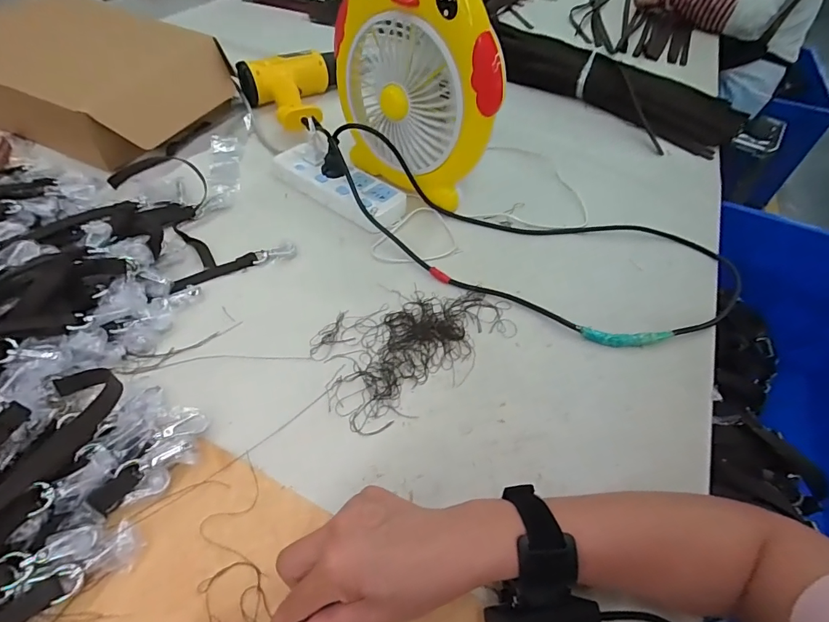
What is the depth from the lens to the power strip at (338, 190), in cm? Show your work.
Edge pixels: (274, 156), (398, 220)
True span across the line of sight ≈ 19.7 cm
Apparent span = √((398 − 274)² + (220 − 156)²) = 140 px
Focal length ≈ 440 px
Depth = focal length × true span ÷ apparent span = 440 × 19.7 ÷ 140 = 61.9 cm
